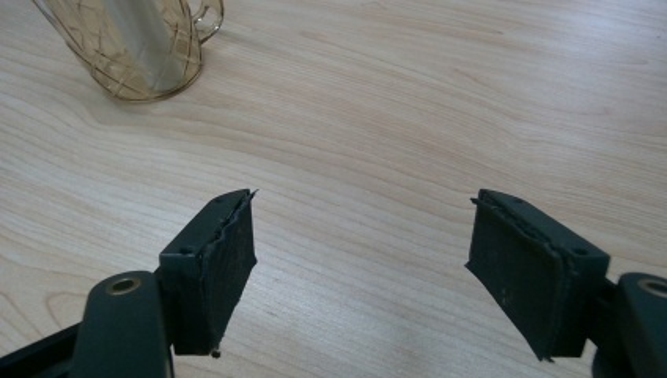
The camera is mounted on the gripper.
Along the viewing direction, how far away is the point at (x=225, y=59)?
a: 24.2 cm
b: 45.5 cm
a
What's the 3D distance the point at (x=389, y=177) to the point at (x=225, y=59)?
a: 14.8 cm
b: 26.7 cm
a
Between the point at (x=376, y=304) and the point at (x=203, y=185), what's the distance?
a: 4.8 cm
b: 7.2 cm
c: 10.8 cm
c
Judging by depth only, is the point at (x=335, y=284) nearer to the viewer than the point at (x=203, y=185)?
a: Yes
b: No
a
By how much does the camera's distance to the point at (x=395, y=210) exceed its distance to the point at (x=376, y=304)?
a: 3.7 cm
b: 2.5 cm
b
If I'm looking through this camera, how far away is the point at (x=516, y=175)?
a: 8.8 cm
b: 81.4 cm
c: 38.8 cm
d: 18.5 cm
d
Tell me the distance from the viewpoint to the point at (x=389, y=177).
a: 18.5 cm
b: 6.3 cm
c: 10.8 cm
a
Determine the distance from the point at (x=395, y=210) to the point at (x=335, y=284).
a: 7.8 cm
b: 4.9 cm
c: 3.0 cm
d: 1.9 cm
b
